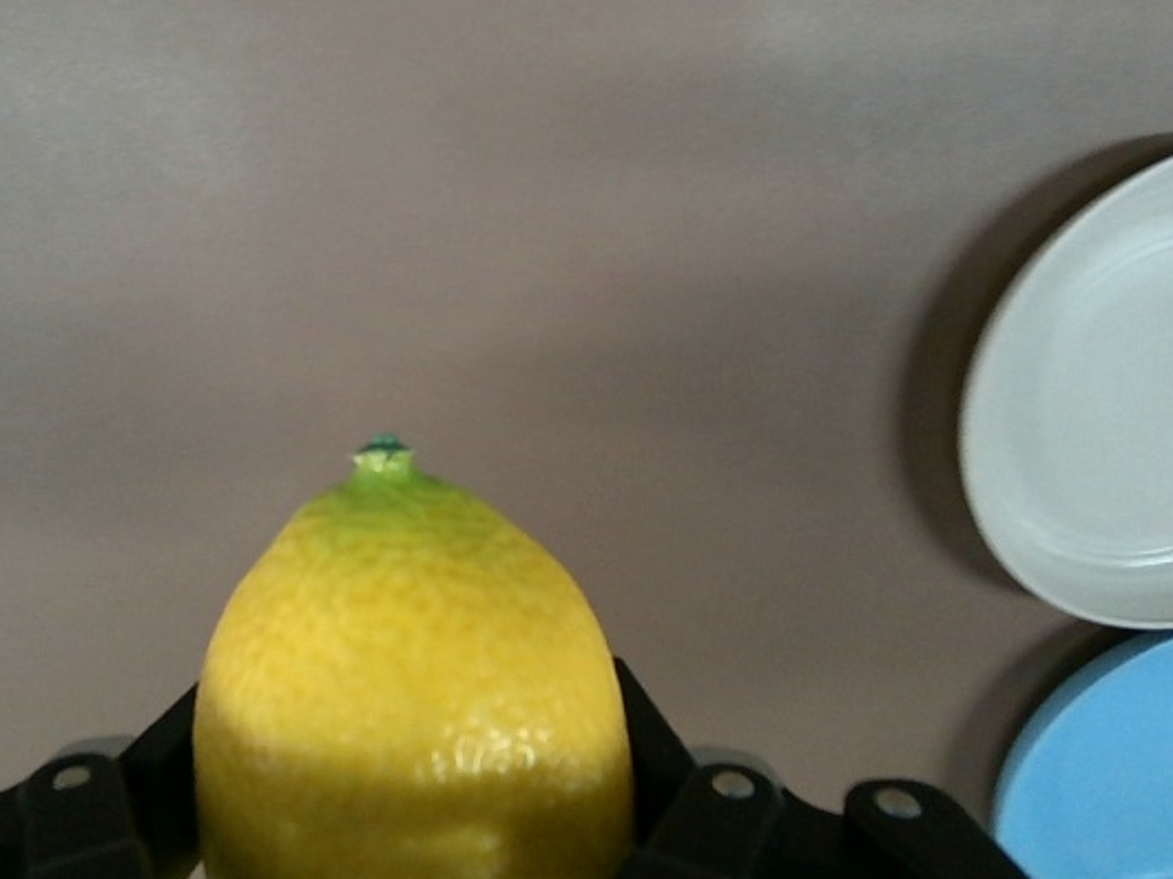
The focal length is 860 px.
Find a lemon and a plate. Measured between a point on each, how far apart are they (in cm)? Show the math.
Lemon: at (412, 725), depth ≈ 9.9 cm
Plate: at (1072, 404), depth ≈ 33.7 cm
Offset across the image ≈ 24.4 cm
Depth offset = 33.7 - 9.9 = 23.8 cm
Distance = √(offset across the image² + depth offset²) = √(24.4² + 23.8²) = 34.1 cm
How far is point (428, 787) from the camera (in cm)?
9.7
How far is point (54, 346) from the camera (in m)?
0.322
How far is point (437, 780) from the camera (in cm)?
9.8
